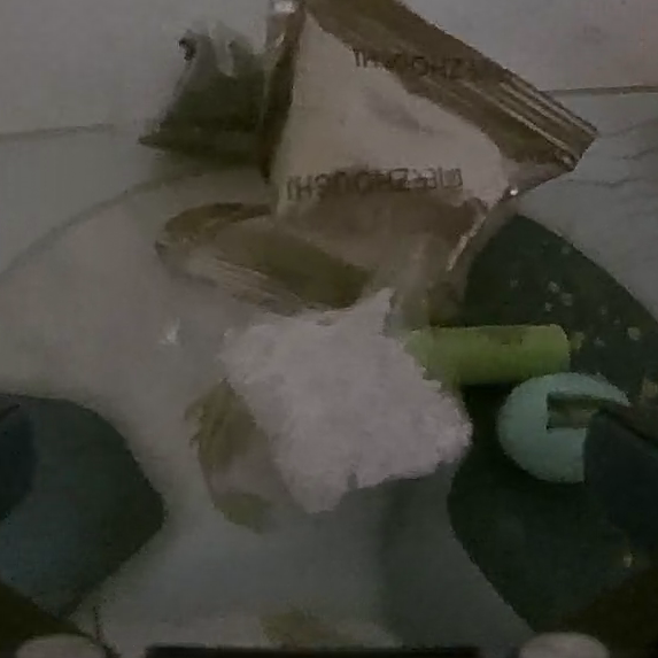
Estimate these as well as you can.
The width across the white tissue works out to 39 millimeters.
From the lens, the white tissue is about 193 millimeters away.
